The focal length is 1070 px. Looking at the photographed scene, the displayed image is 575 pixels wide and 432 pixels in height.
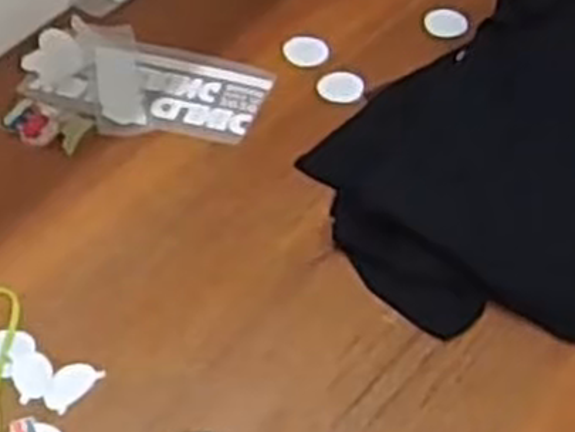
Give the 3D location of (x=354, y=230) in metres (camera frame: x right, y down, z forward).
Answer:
(0.070, 0.016, 1.114)

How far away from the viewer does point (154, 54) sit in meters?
1.36

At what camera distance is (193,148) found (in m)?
1.25

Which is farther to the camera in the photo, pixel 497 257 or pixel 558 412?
pixel 497 257

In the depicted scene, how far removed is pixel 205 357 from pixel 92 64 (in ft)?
1.55

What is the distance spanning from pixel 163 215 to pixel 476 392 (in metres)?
0.40

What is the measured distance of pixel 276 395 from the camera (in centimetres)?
100.6

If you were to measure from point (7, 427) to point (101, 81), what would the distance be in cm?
49.2

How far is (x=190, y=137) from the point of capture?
49.62 inches

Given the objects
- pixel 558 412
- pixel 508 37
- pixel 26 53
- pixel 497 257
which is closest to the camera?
pixel 558 412

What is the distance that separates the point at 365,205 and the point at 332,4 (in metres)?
0.37

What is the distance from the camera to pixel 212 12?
55.87 inches

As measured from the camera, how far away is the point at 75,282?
1117 mm

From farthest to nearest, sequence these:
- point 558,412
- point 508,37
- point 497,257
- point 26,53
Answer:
point 26,53, point 508,37, point 497,257, point 558,412

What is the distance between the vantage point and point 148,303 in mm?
1093

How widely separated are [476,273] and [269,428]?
27.7cm

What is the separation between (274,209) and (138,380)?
0.838 feet

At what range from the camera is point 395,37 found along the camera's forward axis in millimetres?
1373

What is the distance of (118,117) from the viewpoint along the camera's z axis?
1.29 m

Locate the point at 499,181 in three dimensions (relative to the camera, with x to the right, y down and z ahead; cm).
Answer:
(22.5, -3.8, 112.0)

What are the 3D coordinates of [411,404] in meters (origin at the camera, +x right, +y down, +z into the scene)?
(0.116, 0.177, 0.990)

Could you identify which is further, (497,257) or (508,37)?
(508,37)

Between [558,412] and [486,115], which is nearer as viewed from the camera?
[558,412]
